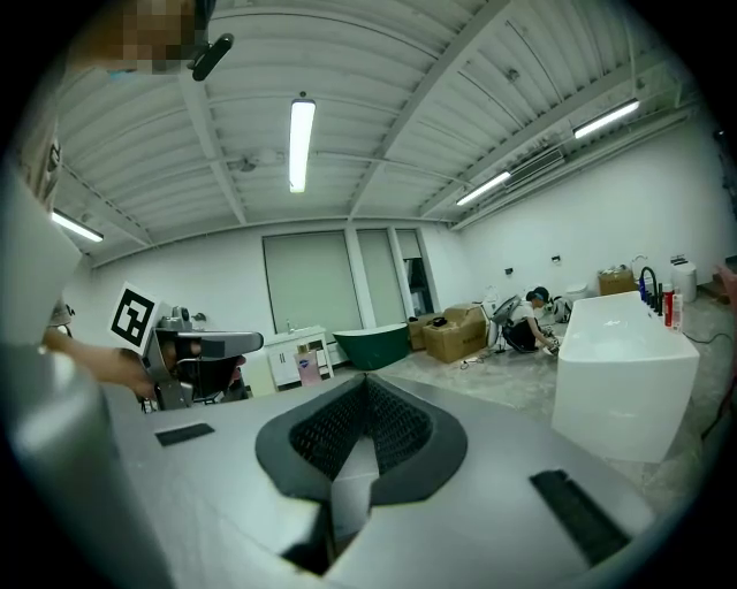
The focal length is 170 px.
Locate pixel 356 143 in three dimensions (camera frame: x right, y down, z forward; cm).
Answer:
(-14.2, -180.5, 173.6)

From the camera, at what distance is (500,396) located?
117.4 centimetres

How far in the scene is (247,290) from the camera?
8.370ft

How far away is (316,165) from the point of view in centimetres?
194.8

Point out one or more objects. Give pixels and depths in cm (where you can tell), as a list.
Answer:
- white tub (622, 368)
- green bathtub (375, 343): 251.1 cm

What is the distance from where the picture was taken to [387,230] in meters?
3.754

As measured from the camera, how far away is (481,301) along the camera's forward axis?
4.133 metres

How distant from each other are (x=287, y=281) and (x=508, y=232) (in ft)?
15.594

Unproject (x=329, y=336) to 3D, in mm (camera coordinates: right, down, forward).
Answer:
(-685, 810, 3030)

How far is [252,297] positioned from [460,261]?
15.616 ft

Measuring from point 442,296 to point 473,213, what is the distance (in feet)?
7.312

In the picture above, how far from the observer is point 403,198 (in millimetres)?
3227

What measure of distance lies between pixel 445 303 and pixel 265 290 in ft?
12.292

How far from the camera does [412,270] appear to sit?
403.6cm

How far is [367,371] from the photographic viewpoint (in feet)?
8.446

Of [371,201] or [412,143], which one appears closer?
[412,143]

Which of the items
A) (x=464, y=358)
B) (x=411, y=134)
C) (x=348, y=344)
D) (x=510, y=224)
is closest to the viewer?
(x=411, y=134)

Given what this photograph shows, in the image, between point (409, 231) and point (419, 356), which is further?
point (409, 231)
